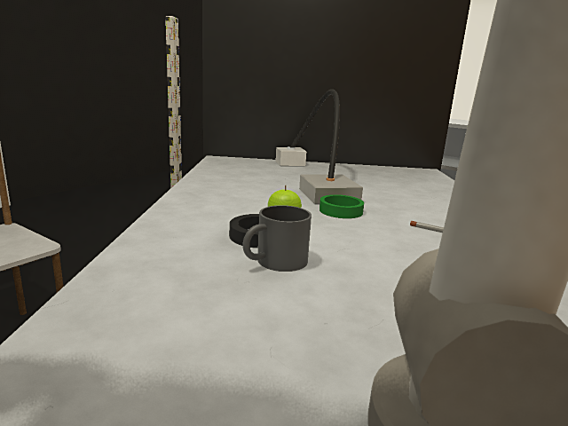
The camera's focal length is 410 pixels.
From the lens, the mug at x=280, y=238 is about 23.0 inches away.
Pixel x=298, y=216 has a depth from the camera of 25.4 inches.
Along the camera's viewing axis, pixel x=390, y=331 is 18.6 inches out.
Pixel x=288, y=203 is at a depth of 30.4 inches.
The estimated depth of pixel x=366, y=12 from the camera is 48.9 inches.
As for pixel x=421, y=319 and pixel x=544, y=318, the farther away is pixel x=421, y=319.
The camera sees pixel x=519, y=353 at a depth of 9.5 inches.
